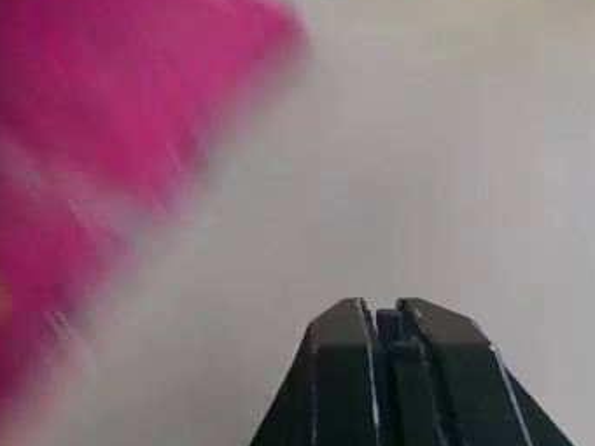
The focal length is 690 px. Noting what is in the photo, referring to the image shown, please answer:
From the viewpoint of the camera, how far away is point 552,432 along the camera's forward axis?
0.208ft

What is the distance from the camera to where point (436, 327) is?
7.6 centimetres

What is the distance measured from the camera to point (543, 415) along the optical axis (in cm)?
6.5

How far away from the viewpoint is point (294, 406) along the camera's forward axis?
6.7 centimetres

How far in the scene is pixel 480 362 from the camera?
70 millimetres

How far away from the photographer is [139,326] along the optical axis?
147 millimetres
